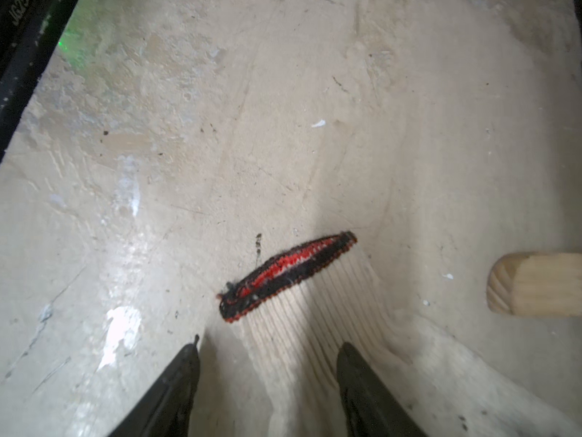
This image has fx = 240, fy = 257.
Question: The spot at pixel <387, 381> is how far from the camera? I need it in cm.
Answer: I'd say 11.7 centimeters.

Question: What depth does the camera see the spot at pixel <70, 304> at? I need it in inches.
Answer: I'd estimate 3.6 inches.

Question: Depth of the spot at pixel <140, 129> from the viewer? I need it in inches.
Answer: 4.5 inches or so.

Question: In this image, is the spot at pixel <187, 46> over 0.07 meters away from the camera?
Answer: Yes.

